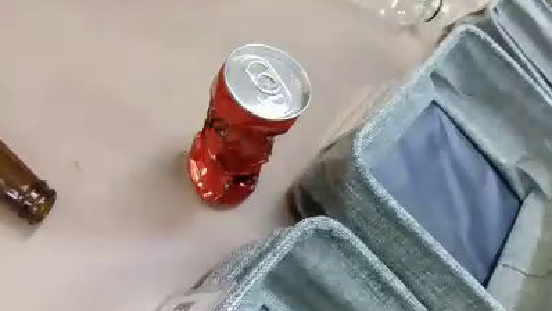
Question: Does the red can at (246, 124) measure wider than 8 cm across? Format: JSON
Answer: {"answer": false}

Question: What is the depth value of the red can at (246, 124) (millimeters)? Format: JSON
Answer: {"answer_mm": 273}

